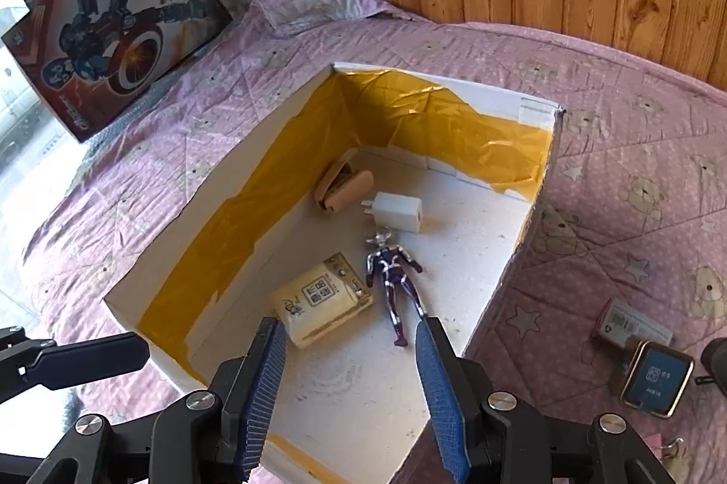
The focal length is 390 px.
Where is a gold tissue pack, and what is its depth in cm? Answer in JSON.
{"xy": [322, 301], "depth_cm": 30.6}
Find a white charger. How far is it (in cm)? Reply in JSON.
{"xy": [398, 212], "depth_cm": 34.4}
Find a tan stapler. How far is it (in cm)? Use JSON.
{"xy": [342, 188], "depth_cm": 38.3}
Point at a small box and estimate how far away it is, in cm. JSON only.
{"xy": [628, 322], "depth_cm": 24.0}
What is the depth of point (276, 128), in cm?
33.5
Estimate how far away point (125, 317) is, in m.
0.248
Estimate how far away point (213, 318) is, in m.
0.337
